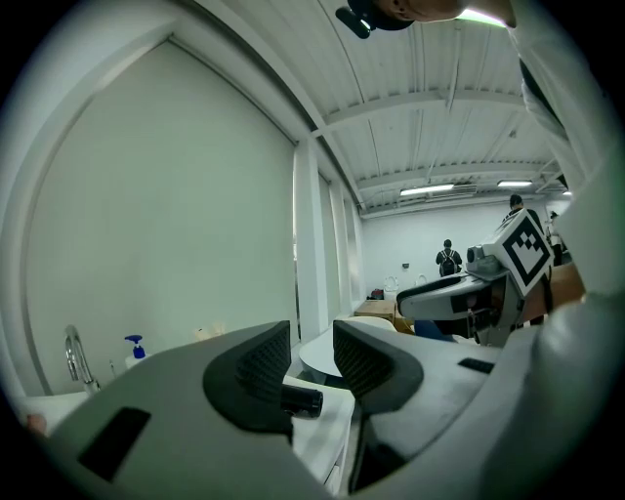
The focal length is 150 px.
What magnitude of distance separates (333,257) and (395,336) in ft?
6.629

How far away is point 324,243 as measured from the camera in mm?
1836

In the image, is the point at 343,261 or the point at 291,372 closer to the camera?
the point at 291,372

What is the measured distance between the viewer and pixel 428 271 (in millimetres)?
3313

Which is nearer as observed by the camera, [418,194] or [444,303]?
[444,303]

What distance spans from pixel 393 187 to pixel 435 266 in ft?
7.690

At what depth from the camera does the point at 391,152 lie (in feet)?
6.595

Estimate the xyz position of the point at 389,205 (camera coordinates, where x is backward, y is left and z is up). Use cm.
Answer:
(-374.1, -213.8, 123.6)

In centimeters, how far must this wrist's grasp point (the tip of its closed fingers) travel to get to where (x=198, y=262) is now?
68.2

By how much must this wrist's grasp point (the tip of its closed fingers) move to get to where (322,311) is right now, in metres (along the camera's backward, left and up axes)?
(-1.169, -0.088, -0.502)

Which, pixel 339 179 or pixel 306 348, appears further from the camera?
pixel 339 179

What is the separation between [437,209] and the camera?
3303 millimetres

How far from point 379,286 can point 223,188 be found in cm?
409.0

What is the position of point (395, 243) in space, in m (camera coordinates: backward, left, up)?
(-3.748, -2.278, 0.174)

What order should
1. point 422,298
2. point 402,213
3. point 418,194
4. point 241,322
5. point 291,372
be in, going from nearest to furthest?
point 422,298
point 241,322
point 291,372
point 418,194
point 402,213

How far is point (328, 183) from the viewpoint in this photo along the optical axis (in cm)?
233.9

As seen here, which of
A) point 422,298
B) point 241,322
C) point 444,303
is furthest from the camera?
point 241,322

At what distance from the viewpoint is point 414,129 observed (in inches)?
57.74

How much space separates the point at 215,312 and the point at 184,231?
0.389 metres

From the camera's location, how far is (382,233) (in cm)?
390.5

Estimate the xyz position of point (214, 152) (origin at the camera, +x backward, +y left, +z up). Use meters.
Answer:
(-0.640, 0.540, 0.538)

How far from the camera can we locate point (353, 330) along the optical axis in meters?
0.081

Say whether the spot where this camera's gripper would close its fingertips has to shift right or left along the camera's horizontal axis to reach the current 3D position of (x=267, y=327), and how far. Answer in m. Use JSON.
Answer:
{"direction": "left", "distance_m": 0.036}

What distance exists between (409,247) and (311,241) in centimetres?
349.9

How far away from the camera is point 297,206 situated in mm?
1363

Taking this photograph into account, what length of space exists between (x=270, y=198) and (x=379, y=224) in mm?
3681

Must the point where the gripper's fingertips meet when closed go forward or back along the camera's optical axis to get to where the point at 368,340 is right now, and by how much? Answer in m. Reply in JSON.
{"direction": "back", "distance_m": 0.044}
